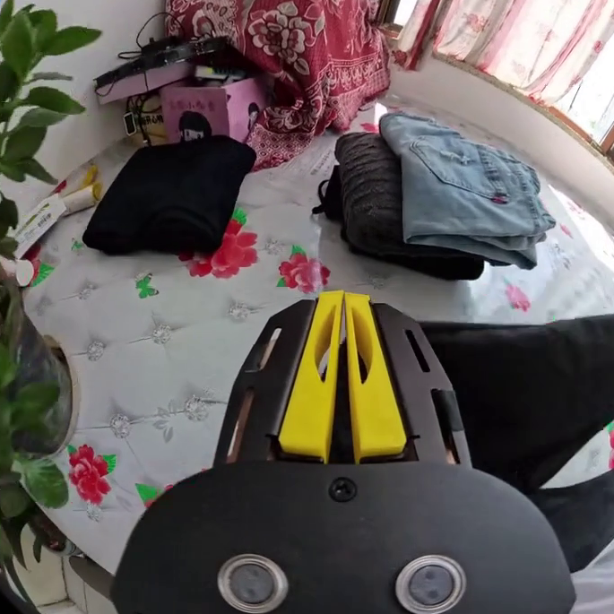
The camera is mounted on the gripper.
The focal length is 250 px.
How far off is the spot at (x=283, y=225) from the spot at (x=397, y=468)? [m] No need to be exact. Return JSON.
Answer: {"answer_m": 0.47}
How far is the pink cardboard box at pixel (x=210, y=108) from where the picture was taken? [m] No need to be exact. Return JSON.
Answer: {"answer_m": 0.43}
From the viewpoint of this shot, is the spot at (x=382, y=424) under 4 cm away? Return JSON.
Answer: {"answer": false}
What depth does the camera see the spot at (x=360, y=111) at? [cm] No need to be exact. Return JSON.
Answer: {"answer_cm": 91}
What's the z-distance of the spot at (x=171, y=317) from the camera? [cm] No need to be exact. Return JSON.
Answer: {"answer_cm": 36}
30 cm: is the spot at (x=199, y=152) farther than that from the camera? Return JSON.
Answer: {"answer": true}
